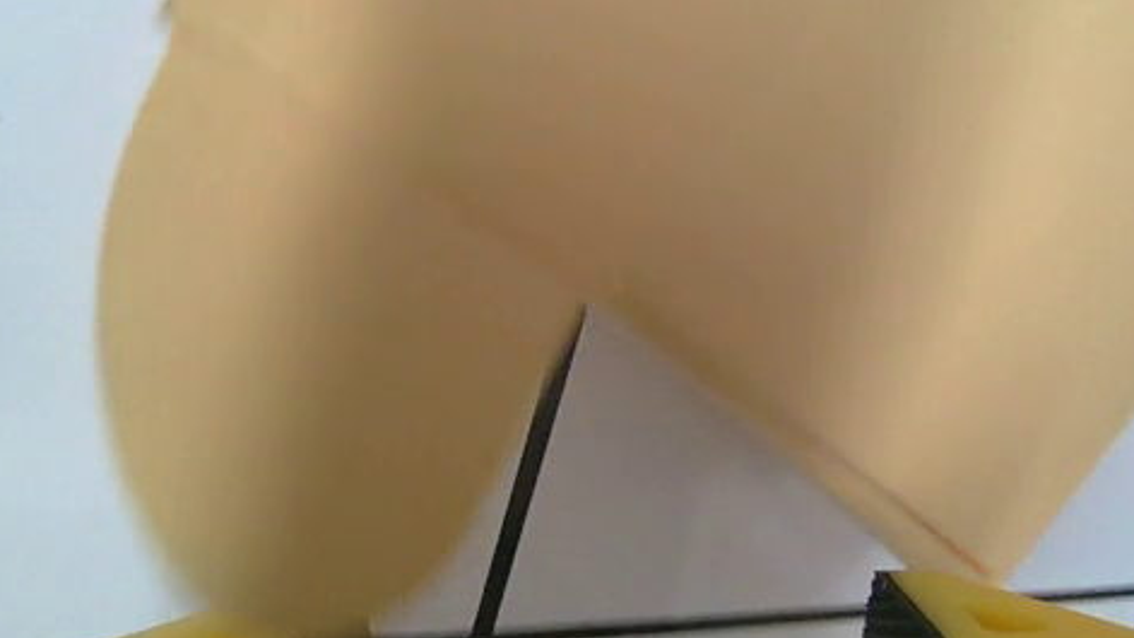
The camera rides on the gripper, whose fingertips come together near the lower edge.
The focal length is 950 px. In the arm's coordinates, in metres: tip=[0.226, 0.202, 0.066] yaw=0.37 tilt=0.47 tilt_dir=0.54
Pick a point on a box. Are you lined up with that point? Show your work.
Box: at (788, 49)
Where the gripper would land: (440, 384)
Offset right in the image: about 0.057 m
Offset up in the image: about 0.043 m
Image right, in the arm's axes = (cos(yaw), sin(yaw)) = (cos(0.37), sin(0.37)) = (0.932, 0.362)
Image up, in the arm's axes = (-sin(yaw), cos(yaw)) = (-0.362, 0.932)
Move = offset right * image right + offset up * image up = 0.057 * (0.932, 0.362) + 0.043 * (-0.362, 0.932) = (0.038, 0.061) m
Target = tip + move = (0.226, 0.202) + (0.038, 0.061) = (0.264, 0.263) m
Length of the move = sqrt(0.038^2 + 0.061^2) = 0.072 m
Lined up (within 0.02 m)? 0.072 >= 0.02, so no
